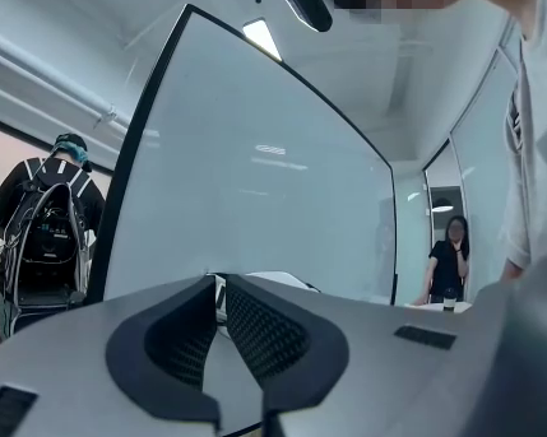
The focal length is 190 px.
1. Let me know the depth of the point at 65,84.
~55.3 cm
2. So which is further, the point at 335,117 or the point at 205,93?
the point at 335,117
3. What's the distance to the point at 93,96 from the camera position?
~75.2 cm
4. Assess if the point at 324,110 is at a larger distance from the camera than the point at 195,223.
yes
